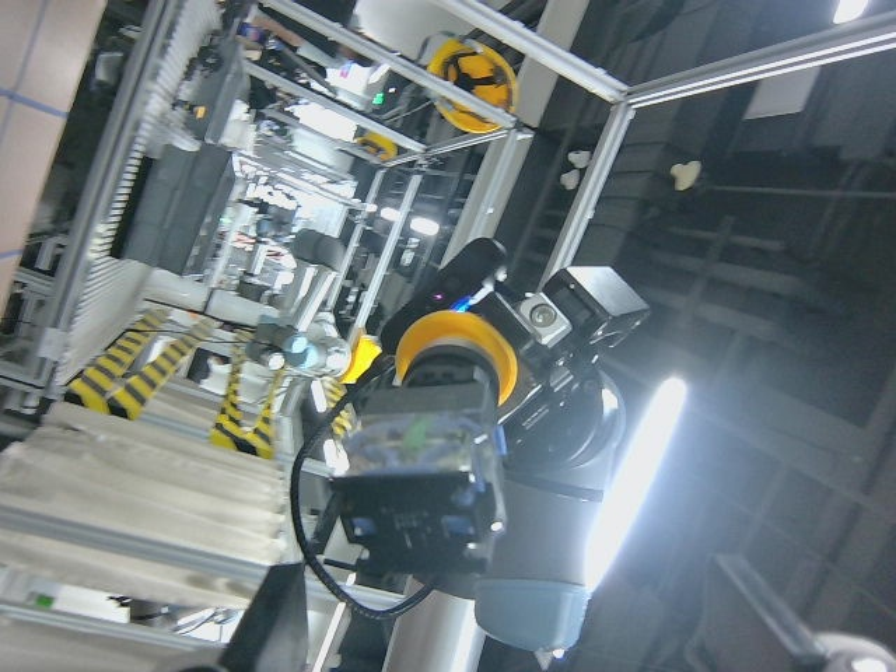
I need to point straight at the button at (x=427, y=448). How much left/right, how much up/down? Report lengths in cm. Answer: Approximately 2.0 cm left and 2.1 cm up.
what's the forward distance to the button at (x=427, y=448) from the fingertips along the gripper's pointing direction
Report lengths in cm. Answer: 3.4 cm ahead.
